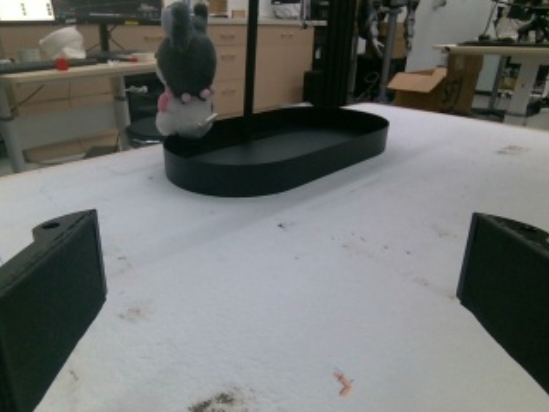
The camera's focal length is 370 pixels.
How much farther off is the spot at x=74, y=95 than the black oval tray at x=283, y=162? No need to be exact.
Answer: 168 centimetres
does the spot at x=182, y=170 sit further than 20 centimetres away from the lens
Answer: yep
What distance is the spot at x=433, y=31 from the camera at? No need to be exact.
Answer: 351 centimetres
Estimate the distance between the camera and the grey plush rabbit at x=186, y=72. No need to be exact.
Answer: 34 centimetres
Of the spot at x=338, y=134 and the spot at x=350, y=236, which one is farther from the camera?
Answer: the spot at x=338, y=134
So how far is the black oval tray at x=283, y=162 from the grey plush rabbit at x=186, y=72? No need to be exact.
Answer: 12 centimetres
